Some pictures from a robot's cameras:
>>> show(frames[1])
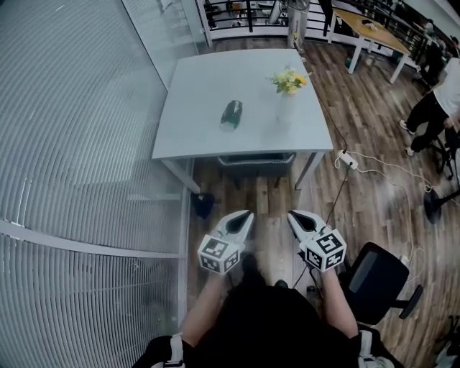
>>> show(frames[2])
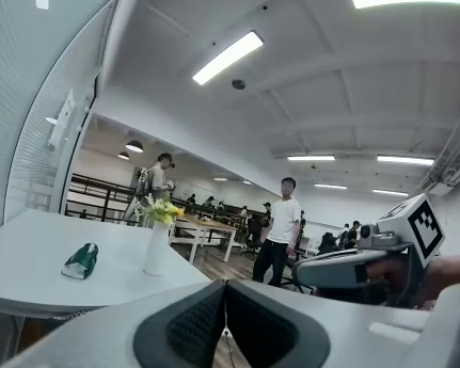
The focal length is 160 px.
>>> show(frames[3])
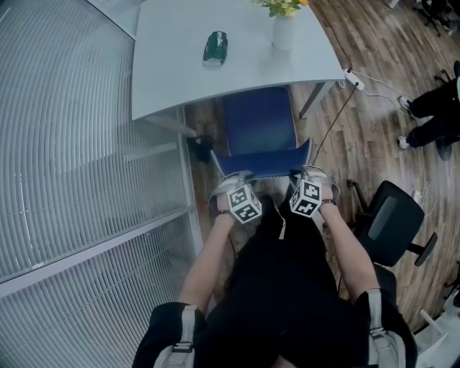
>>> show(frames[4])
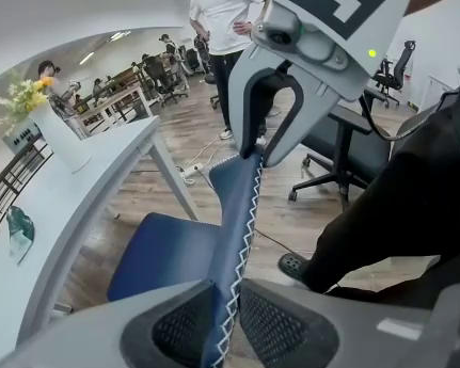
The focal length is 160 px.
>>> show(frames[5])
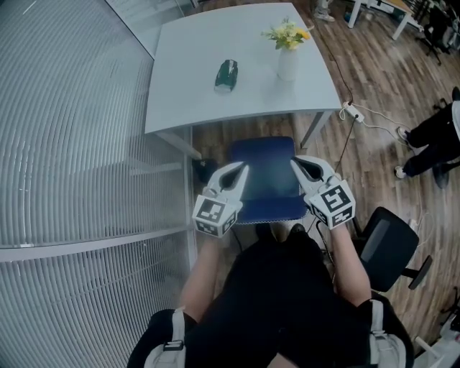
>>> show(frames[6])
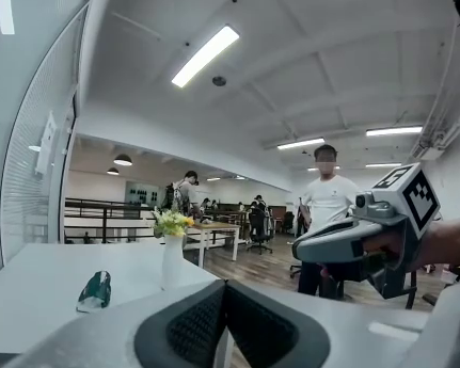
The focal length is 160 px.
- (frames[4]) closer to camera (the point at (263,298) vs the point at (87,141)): The point at (263,298).
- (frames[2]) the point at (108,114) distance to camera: 2.44 metres.
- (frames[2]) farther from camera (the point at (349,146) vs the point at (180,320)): The point at (349,146).
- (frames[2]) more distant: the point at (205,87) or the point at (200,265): The point at (205,87).
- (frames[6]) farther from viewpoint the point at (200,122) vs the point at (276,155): The point at (276,155).
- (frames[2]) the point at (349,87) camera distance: 2.50 metres.
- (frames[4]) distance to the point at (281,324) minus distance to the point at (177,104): -3.11 metres.
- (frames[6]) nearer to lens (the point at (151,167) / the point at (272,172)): The point at (151,167).
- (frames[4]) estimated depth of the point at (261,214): 1.05 metres.
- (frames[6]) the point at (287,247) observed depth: 4.21 metres.
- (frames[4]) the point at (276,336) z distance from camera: 0.06 metres.
